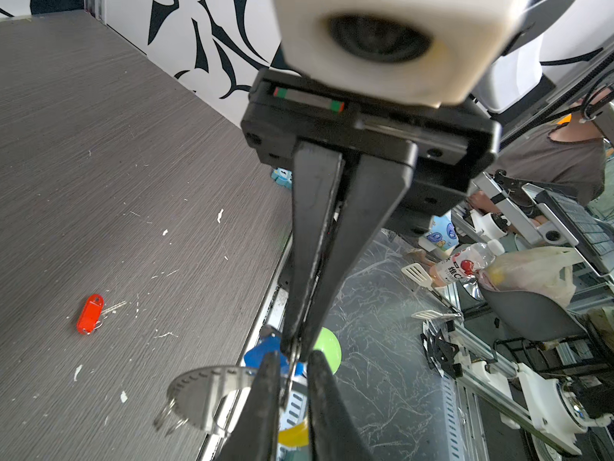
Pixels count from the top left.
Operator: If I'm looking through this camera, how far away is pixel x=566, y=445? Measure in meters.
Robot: In this image, the depth of pixel x=566, y=445 is roughly 0.666m.
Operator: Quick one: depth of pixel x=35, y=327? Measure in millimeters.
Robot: Pixel x=35, y=327 is at a depth of 297mm.
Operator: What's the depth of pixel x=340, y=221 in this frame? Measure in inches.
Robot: From the viewpoint of this photo, pixel x=340, y=221 is 3.8in away.
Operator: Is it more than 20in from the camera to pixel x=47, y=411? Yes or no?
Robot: No
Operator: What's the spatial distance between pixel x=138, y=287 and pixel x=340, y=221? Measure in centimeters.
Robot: The direct distance between pixel x=138, y=287 and pixel x=340, y=221 works out to 39.8cm.
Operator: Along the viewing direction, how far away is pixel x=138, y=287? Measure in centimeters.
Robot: Pixel x=138, y=287 appears at a camera distance of 37.8cm.
